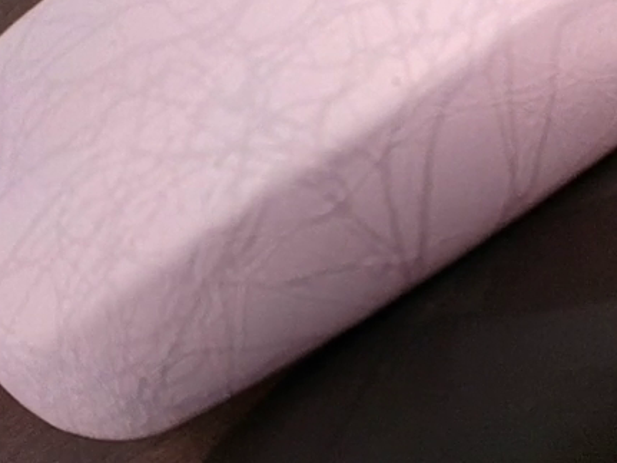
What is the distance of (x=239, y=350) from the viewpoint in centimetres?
5.5

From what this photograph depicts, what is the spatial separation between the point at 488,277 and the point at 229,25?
0.042m

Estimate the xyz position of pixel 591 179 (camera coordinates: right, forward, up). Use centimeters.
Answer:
(4.0, 6.0, 0.8)

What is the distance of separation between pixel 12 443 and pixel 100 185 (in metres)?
0.085

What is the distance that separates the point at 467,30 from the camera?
0.051m

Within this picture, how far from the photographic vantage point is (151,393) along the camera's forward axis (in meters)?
0.055

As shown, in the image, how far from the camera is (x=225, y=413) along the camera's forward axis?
0.096m

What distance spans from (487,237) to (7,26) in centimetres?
10.3

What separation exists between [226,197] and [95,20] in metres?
0.029

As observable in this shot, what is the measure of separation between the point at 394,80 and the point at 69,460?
10.5 cm

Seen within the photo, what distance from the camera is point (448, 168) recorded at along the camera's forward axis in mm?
53

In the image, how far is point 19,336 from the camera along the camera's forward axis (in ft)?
0.171

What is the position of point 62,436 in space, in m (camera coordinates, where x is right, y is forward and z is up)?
(-0.057, 0.094, -0.045)

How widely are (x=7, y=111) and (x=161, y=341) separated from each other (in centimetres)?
3.4

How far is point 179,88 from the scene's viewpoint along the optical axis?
0.164 ft

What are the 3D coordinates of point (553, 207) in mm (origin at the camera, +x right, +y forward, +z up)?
(34, 60, 3)

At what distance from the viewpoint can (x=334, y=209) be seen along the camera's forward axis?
5.1cm

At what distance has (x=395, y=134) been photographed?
5.1 centimetres
